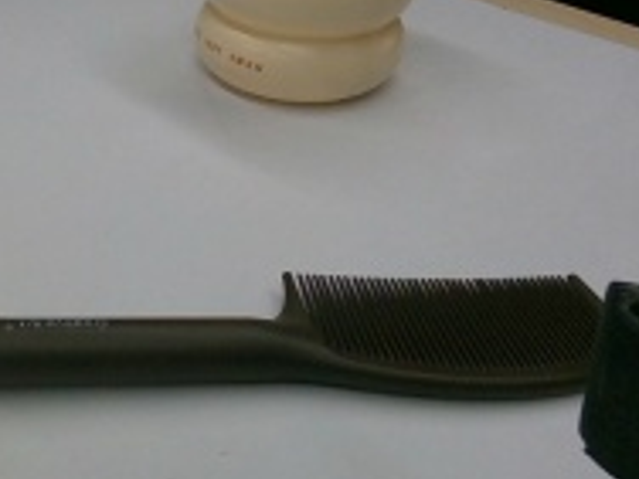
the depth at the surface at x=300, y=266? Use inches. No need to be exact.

10 inches, roughly.

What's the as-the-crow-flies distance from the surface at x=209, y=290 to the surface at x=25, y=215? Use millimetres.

Looks like 79 millimetres.

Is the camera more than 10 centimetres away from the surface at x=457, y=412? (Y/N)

Y.

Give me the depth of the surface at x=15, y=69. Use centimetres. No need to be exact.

I'd say 36 centimetres.

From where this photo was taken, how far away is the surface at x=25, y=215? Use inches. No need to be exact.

I'd say 10 inches.

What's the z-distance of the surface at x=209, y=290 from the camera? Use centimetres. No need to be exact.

25 centimetres, roughly.

